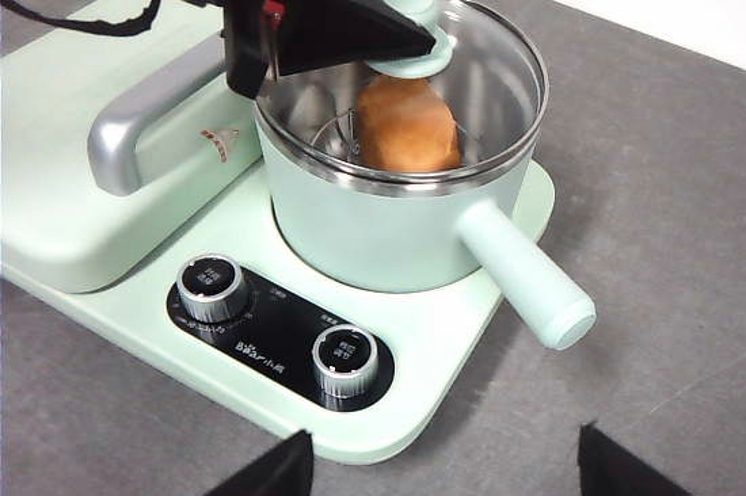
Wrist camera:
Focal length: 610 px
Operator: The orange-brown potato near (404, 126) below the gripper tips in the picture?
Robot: no
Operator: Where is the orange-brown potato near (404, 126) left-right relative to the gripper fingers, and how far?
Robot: 2.2 cm to the left
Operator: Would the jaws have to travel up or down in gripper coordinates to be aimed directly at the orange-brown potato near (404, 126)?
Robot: up
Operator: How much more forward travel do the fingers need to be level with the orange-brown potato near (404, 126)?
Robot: 23.1 cm
